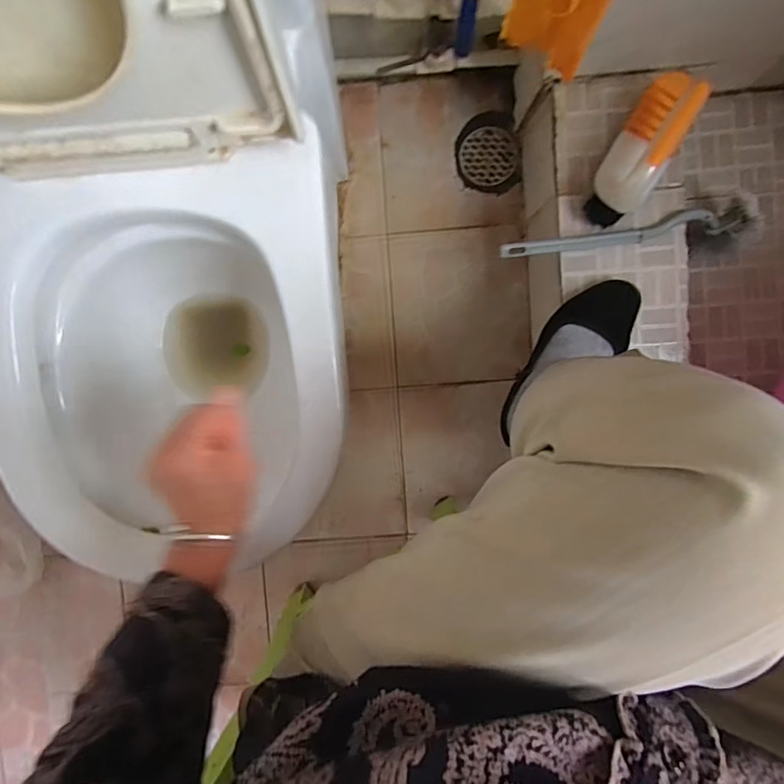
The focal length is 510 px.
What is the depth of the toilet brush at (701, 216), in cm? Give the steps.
Opposite edges: (503, 257), (749, 209)
Actual span across the view ~ 32.7 cm
Span in the image = sqrt((749 - 503)**2 + (257 - 209)**2) = 251 px
Distance = focal length * actual span / span in the image = 510 * 32.7 / 251 = 66.4 cm
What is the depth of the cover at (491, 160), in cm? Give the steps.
Opposite edges: (487, 125), (487, 194)
Actual span across the view ~ 11.0 cm
Span in the image = 194 - 125 = 69 px
Distance = focal length * actual span / span in the image = 510 * 11.0 / 69 = 81.3 cm
